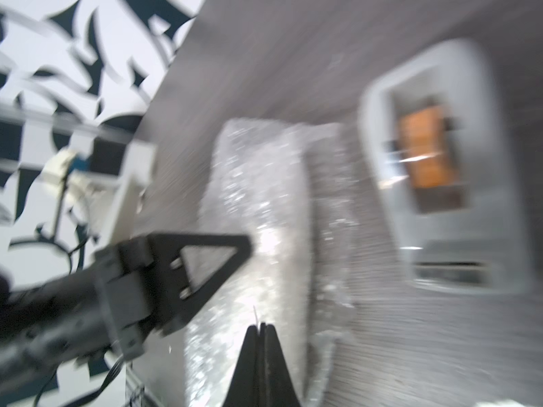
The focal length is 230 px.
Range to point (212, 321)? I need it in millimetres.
Depth: 180 mm.
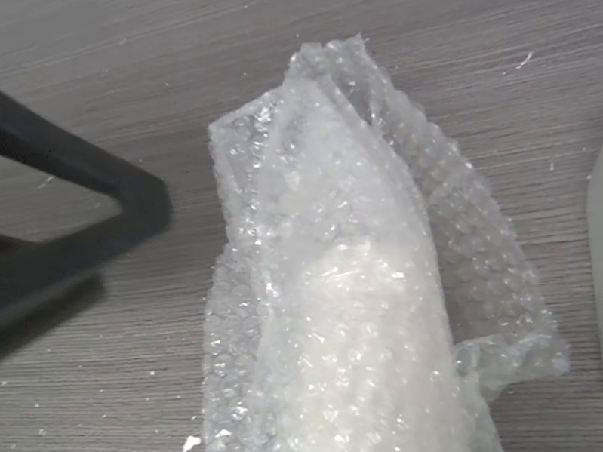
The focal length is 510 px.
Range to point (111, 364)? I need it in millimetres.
Depth: 310 mm.
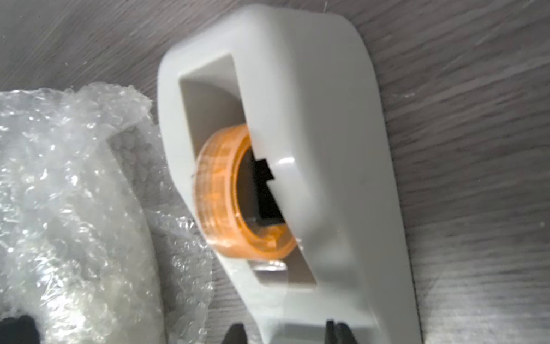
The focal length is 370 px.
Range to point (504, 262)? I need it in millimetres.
Depth: 110 mm.
